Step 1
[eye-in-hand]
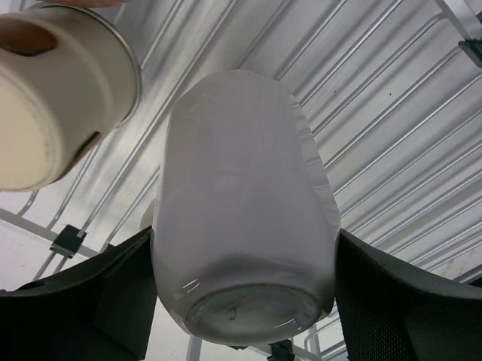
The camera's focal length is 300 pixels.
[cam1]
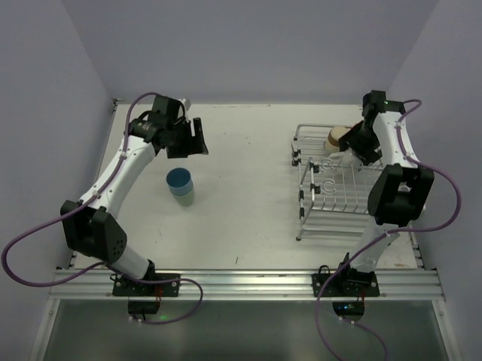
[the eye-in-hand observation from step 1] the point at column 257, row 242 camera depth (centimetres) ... 8.7
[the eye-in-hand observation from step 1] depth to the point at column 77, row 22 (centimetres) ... 14.6
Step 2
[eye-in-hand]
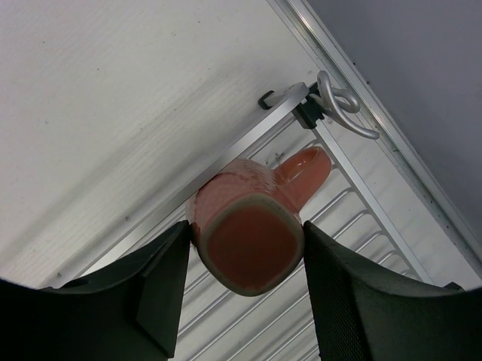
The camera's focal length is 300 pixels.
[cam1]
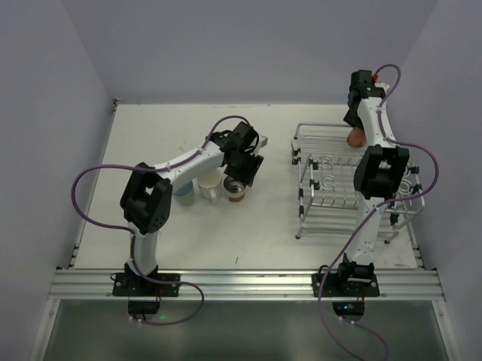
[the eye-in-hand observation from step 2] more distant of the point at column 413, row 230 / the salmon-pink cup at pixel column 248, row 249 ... point at column 413, row 230
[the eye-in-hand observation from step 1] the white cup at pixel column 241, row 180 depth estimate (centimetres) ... 10.1
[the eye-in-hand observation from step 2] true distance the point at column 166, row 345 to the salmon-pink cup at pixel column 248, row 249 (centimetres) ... 5.0
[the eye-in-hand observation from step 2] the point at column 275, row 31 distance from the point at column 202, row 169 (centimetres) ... 13.1
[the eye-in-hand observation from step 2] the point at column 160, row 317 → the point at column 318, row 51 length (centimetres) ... 26.3
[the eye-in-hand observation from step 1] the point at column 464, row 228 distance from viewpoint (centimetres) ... 31.2
